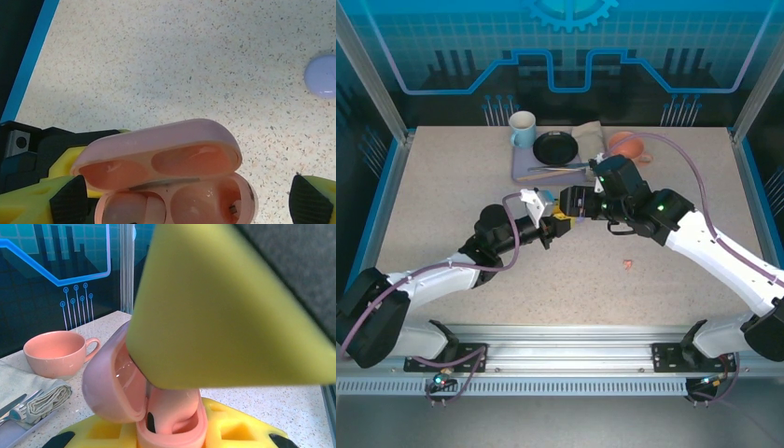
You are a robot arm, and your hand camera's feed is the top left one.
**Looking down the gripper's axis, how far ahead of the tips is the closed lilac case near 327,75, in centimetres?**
~21 centimetres

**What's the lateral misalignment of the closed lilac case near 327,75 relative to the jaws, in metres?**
Right: 0.15 metres

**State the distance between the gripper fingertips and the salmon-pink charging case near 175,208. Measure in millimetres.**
~12 millimetres

